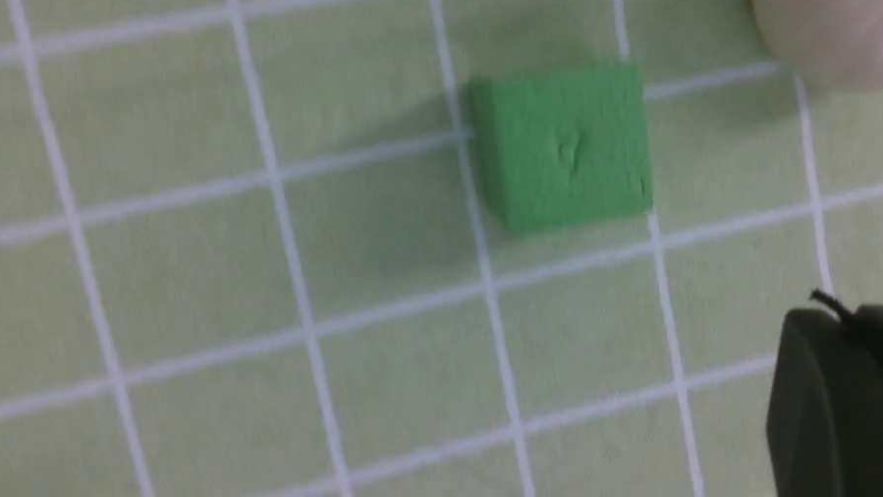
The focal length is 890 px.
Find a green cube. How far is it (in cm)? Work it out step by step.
Location: (561, 122)
Endpoints: (480, 159), (647, 137)
Apparent span = √((647 − 480)² + (159 − 137)²) = 168 px
Actual span ≈ 4.1 cm
Distance from the camera = focal length × actual span / apparent span = 890 × 4.1 / 168 = 21.7 cm
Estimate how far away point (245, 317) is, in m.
0.225
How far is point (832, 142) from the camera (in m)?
0.249
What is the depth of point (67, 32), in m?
0.210
